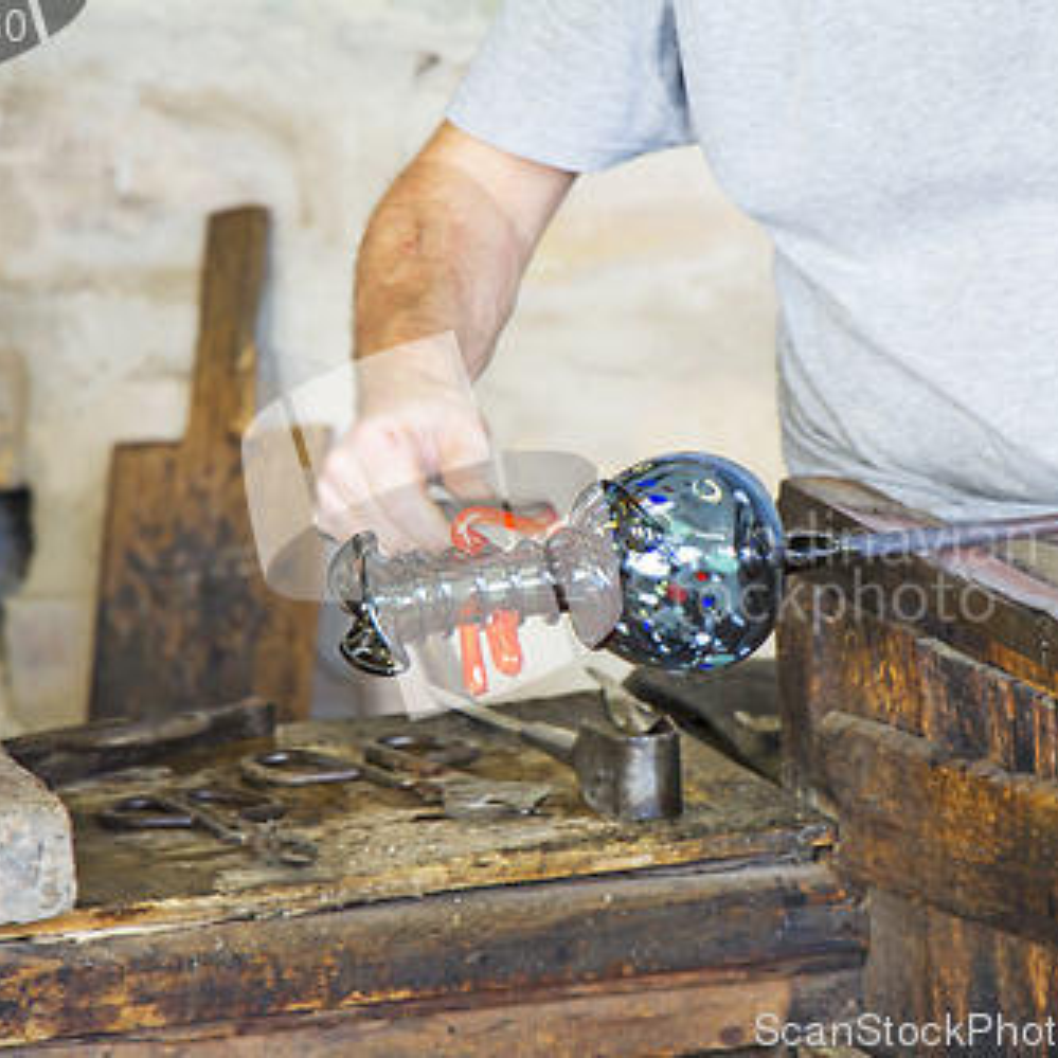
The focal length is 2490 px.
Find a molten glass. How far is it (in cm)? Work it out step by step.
Pixel: (592, 570)
Opposite edges: (344, 608), (783, 548)
Apparent size = √((783 - 344)² + (608 - 548)²) = 443 px
Actual size ≈ 19.9 cm
Depth = focal length · actual size / apparent size = 2490 · 19.9 / 443 = 111.9 cm
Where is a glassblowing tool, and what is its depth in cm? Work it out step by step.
Pixel: (605, 760)
Opposite edges: (433, 694), (681, 789)
Apparent size = √((681 - 433)² + (789 - 694)²) = 266 px
Actual size ≈ 15.5 cm
Depth = focal length · actual size / apparent size = 2490 · 15.5 / 266 = 145.1 cm
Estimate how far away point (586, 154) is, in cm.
160.8
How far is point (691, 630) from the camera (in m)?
1.126
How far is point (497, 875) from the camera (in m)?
1.389
